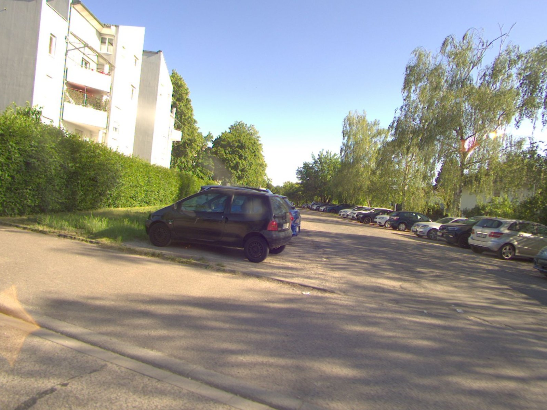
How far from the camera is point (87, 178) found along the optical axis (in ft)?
41.3

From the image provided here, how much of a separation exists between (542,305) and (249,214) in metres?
6.37

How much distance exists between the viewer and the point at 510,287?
22.6 feet

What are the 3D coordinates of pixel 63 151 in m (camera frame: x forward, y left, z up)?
(11.41, 6.78, 1.64)

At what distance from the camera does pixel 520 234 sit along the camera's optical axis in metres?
12.6

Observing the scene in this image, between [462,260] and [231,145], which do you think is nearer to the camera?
[462,260]

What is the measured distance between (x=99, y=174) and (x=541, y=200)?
60.8 feet

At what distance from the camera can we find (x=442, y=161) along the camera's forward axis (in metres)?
24.7

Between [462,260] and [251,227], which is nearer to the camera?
[251,227]

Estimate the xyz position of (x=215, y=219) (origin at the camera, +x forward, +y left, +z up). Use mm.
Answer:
(7404, 1236, -315)

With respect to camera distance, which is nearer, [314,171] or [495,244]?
[495,244]

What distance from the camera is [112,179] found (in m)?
14.6

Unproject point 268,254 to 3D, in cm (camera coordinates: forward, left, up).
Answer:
(710, 9, -101)

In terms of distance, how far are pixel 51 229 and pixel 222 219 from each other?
4324mm

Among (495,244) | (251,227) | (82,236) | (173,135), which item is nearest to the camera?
(251,227)

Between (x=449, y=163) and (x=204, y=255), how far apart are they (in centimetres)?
2257

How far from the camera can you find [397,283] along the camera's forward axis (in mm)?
6545

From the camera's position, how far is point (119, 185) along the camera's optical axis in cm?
1520

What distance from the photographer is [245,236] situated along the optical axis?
24.2 ft

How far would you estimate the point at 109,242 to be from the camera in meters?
7.64

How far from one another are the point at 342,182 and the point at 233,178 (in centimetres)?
2724

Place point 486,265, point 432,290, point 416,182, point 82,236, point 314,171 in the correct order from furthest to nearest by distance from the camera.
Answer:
point 314,171 → point 416,182 → point 486,265 → point 82,236 → point 432,290

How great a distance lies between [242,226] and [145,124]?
1451 inches
